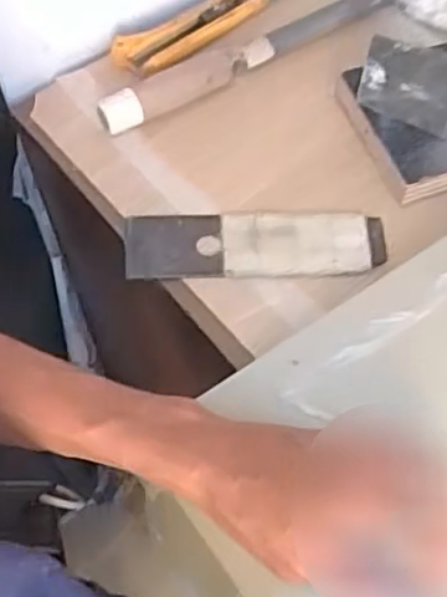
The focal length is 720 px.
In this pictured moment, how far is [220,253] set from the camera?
1.704 ft

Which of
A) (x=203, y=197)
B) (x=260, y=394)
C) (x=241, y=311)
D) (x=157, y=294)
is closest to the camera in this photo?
(x=260, y=394)

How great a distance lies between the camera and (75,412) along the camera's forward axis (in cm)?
36.3

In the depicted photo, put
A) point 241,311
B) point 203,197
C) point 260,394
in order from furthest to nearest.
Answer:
point 203,197
point 241,311
point 260,394

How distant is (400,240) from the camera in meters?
0.538

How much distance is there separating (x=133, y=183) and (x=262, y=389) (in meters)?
0.213

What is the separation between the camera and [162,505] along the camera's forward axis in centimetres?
133.7

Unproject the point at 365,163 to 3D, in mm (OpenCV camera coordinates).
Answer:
(109, -102, 563)

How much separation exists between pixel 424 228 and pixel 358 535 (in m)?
0.276

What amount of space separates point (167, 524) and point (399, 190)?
0.988 meters

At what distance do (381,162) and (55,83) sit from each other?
27.1 centimetres

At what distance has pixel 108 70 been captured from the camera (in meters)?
0.615

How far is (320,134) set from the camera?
1.924 feet

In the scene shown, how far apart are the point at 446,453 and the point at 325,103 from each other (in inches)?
13.56

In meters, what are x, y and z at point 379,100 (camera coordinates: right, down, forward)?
(0.116, -0.145, 0.549)

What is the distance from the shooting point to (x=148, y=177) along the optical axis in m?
0.564

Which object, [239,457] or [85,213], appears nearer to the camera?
[239,457]

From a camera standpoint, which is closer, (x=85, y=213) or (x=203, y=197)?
(x=203, y=197)

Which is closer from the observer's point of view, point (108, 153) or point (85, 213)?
point (108, 153)

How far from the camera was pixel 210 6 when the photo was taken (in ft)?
2.087

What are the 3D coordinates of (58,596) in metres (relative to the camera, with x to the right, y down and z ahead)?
(-0.078, 0.142, 0.332)

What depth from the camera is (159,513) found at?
135.0cm

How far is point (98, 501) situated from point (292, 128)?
99.4 centimetres
